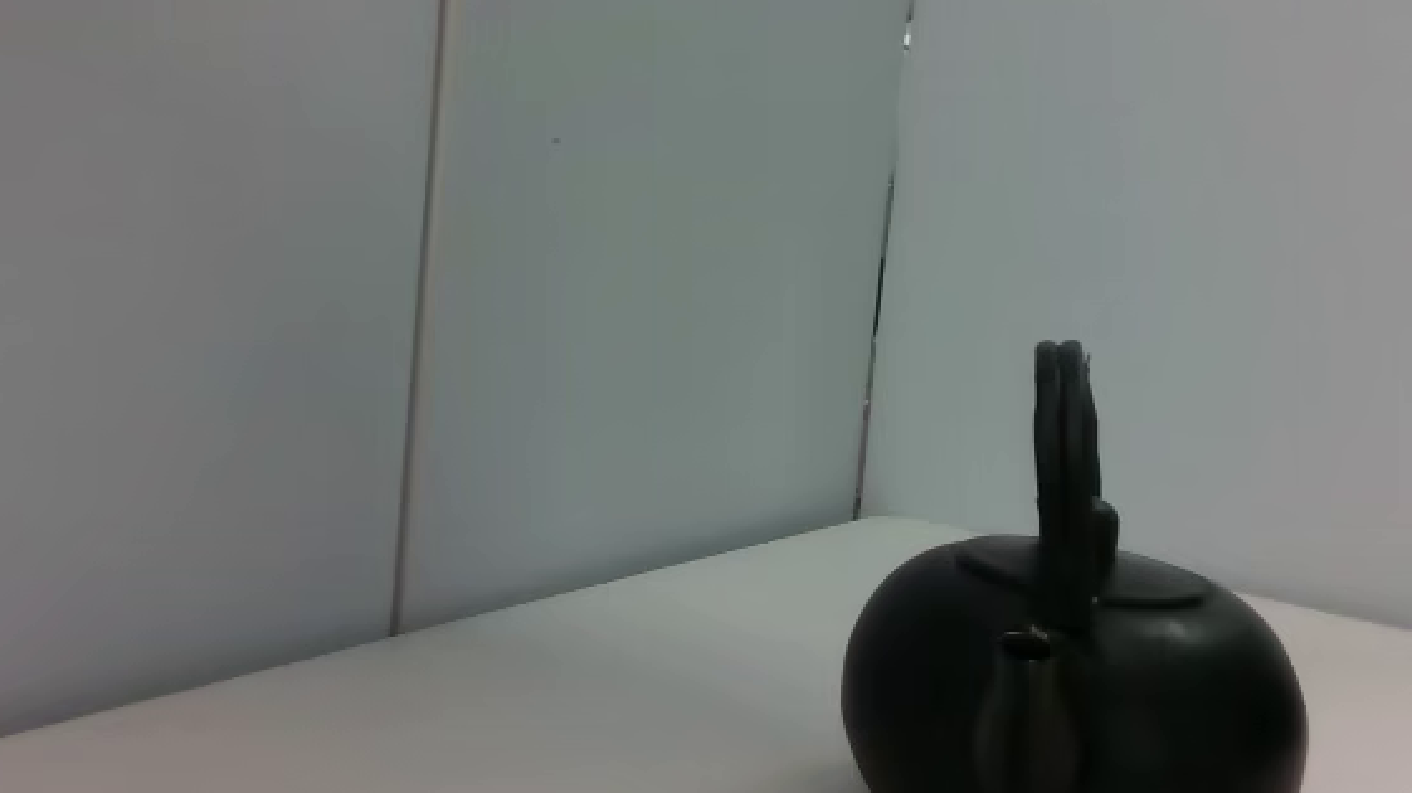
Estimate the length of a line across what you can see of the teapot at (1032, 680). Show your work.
Physical span ≈ 11.4 cm
Opposite edges: (869, 791), (1190, 575)
Span in the image = √((1190 - 869)² + (791 - 575)²) = 387 px
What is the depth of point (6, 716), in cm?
49.8
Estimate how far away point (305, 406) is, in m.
0.579
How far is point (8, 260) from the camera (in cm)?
47.8
